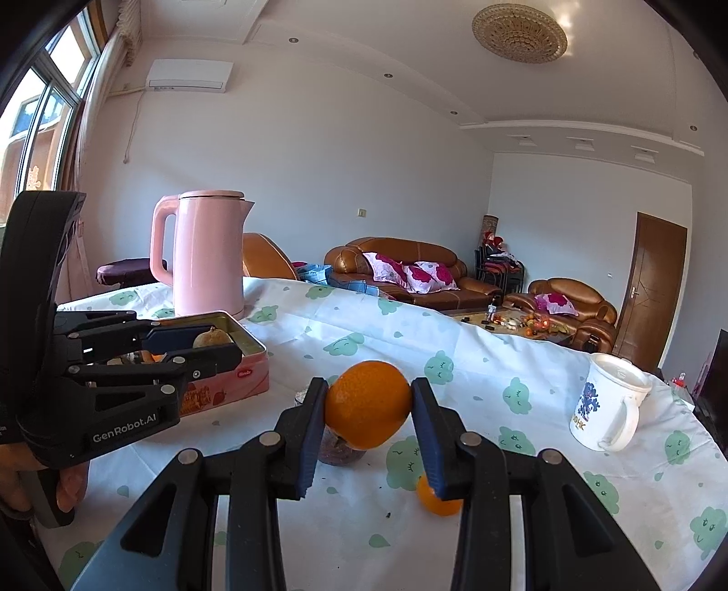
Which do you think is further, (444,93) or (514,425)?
(444,93)

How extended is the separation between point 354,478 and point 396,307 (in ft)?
1.016

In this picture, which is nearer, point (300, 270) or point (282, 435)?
point (282, 435)

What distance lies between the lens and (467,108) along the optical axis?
2.827 m

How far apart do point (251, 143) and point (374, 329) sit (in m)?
2.508

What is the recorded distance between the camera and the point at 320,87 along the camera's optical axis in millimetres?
2186

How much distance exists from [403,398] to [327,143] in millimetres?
2998

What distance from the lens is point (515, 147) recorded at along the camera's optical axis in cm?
347.0

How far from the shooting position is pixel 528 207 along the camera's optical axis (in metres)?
3.674

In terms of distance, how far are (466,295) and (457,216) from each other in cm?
153.9

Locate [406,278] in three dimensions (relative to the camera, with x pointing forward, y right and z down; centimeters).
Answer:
(266.2, 37.2, -33.5)

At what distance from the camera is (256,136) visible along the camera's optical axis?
2.062 metres

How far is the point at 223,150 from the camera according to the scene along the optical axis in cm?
193.8

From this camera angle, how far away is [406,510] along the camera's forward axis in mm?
165

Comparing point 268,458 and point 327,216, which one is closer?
point 268,458

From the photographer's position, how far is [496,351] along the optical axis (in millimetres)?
382

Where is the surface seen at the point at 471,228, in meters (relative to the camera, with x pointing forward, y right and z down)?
(4.122, 1.662, -1.360)
